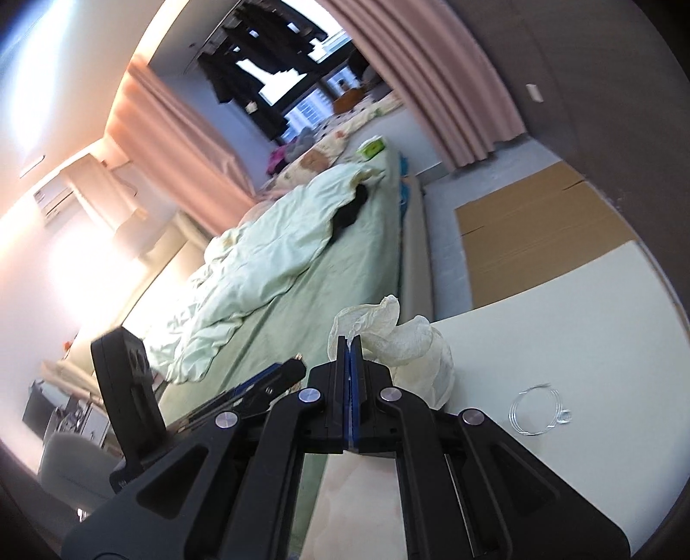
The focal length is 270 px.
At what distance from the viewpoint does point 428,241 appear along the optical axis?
1275mm

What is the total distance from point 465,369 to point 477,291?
0.69 meters

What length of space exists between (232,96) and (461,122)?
180.1 centimetres

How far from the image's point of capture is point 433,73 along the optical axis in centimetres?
105.8

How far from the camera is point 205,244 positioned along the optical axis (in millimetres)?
2367

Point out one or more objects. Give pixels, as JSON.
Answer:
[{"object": "worktop", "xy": [581, 344]}]

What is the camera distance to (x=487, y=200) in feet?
3.78

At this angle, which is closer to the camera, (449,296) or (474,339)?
(474,339)

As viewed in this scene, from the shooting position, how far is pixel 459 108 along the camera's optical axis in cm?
117.0

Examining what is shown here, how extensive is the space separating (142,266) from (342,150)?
1.92m

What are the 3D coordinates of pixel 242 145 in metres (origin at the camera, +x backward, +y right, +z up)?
(-2.236, -1.014, 1.283)

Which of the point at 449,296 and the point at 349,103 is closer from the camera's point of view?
the point at 449,296

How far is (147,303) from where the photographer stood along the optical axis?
1.72 meters

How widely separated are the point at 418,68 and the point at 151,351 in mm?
2074

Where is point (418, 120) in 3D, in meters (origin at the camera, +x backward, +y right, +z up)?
(-1.305, 0.423, 0.902)

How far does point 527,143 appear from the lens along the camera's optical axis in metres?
1.21

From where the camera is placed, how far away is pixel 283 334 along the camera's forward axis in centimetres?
61.3

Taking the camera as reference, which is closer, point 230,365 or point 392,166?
point 230,365
